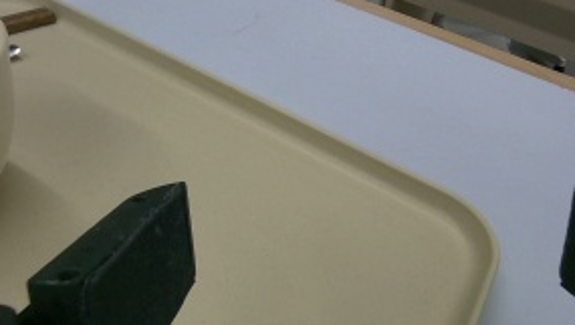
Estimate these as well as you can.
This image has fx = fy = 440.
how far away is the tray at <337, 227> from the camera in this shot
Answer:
about 196 millimetres
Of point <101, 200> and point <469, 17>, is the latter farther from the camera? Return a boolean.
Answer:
true
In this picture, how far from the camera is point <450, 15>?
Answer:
about 1377 millimetres
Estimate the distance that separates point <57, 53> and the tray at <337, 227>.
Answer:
about 211 millimetres
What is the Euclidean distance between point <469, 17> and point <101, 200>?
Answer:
about 1407 millimetres
